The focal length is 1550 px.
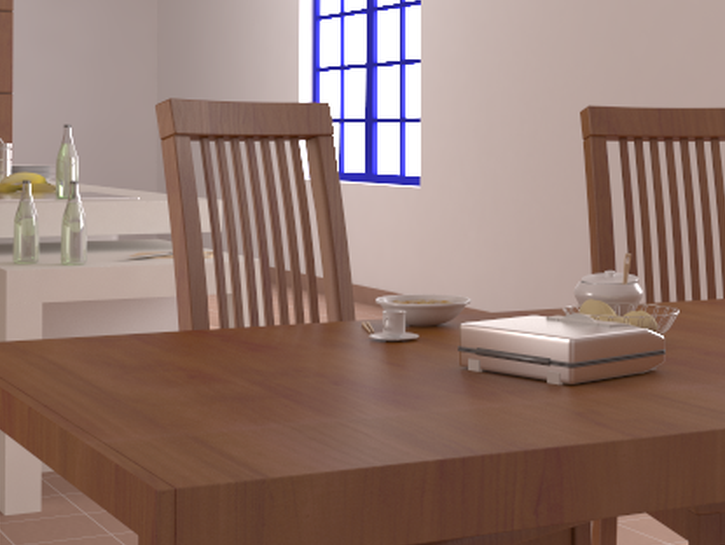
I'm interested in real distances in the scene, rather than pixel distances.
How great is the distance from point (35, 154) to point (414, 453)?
11.4 m

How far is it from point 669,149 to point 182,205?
972 mm

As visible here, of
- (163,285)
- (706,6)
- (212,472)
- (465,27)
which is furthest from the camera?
(465,27)

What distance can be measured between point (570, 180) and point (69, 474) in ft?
19.5

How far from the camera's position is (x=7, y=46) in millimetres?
7568

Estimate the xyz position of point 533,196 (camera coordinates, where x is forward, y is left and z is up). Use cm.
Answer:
(752, -83, 37)

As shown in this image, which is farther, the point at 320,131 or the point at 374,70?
the point at 374,70

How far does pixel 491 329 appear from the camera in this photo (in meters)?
1.76

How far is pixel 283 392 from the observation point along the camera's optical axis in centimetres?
165

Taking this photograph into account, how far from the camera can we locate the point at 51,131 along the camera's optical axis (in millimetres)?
12448

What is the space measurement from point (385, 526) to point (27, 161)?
37.6ft

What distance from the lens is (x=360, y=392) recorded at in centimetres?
165

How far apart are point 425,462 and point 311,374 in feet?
1.56

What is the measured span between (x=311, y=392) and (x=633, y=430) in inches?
14.6

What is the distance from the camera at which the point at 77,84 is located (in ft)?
41.0

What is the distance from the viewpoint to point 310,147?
2.55m

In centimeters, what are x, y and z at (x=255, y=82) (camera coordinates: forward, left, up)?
(1079, 74, 132)

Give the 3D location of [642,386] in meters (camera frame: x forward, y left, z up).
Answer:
(1.67, -0.30, -0.12)

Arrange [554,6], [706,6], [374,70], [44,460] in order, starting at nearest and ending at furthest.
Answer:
[44,460] → [706,6] → [554,6] → [374,70]

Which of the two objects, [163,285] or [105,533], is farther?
[163,285]

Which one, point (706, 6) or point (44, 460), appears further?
point (706, 6)

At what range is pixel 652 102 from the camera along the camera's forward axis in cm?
661

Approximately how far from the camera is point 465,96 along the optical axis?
809 cm
